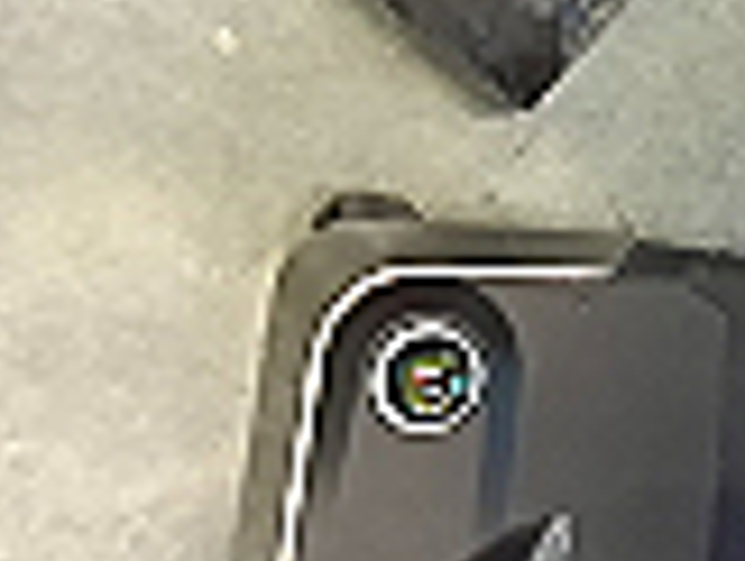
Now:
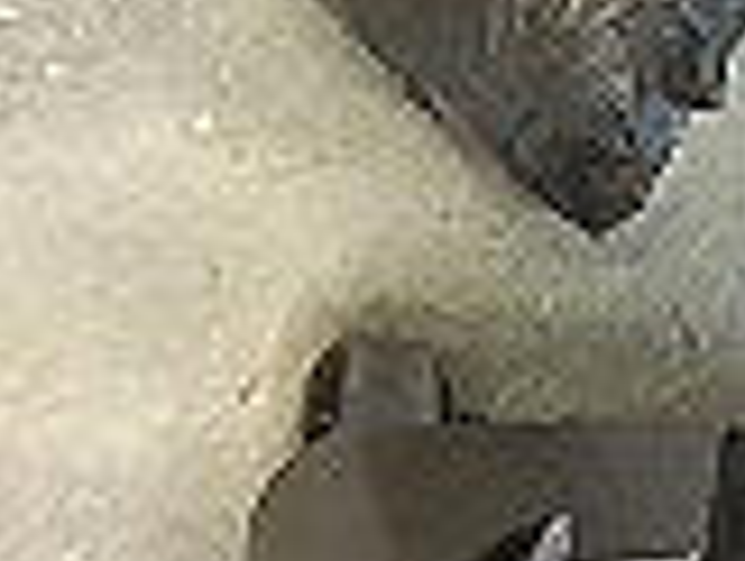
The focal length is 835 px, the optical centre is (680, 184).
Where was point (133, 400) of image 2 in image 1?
[167, 261]
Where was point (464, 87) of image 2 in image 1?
out of view
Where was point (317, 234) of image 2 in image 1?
[315, 126]
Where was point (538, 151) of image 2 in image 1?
[487, 24]
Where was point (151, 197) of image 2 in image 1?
[183, 94]
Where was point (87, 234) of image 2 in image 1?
[132, 122]
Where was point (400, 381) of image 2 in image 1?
[385, 214]
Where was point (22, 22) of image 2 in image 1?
out of view
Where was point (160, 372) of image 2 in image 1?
[189, 238]
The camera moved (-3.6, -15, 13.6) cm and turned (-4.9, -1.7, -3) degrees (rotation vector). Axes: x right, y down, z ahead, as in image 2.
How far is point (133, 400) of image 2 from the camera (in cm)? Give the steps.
Match in image 1: (167, 261)
Lens distortion: small
Corrected for the turn = (167, 261) rotated by (4.9, 1.7, 3) degrees = (201, 163)
Parallax in y = 163 - 400 = -237 px
Pixels from centre = 163 - 184 = -21 px
Depth = (focal length * move down - pixels from centre * move ahead) / parallax = (835 * (-15) - (-21) * 13.6) / (-237) = (-12525 - (-285.6)) / (-237) = -12239.4 / (-237) = 51.6 cm
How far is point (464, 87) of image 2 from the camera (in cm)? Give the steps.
Match in image 1: out of view, so can't triangulate
Depth by eye: about 42.6 cm
